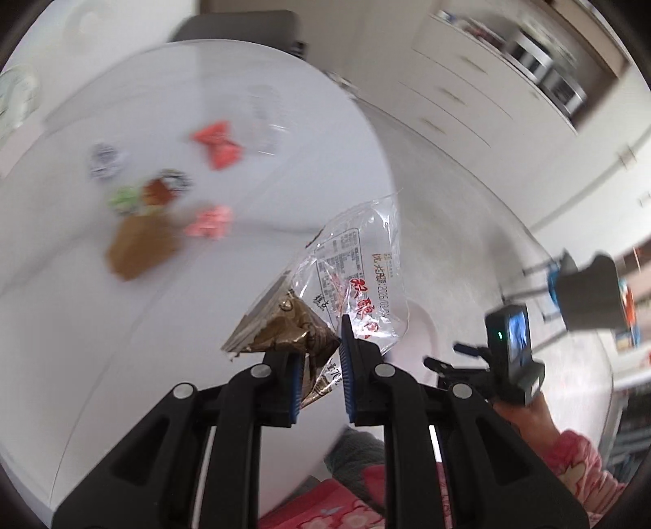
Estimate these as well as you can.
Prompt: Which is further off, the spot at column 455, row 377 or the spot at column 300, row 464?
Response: I think the spot at column 455, row 377.

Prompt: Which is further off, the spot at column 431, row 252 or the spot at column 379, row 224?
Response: I think the spot at column 431, row 252.

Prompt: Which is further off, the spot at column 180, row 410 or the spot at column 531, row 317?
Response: I think the spot at column 531, row 317.

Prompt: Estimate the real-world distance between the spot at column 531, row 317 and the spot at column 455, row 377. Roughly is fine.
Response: Close to 171 cm.

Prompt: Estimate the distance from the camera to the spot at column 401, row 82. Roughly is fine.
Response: Approximately 135 cm.

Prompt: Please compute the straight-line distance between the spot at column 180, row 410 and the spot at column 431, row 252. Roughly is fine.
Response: About 136 cm.

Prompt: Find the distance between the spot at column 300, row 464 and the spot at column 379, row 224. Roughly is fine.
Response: Just about 24 cm.

